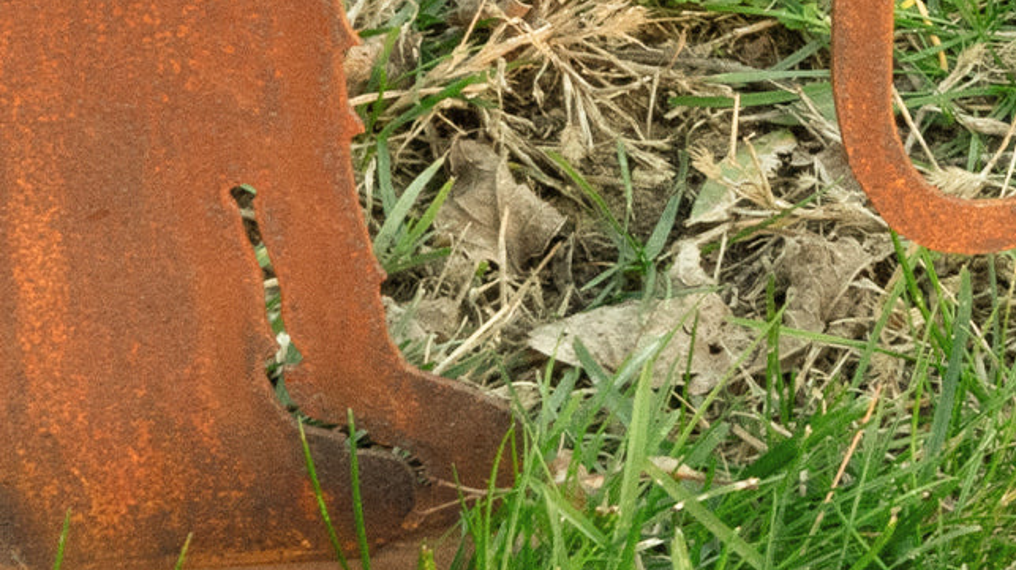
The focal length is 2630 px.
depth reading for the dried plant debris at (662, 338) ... 80 cm.
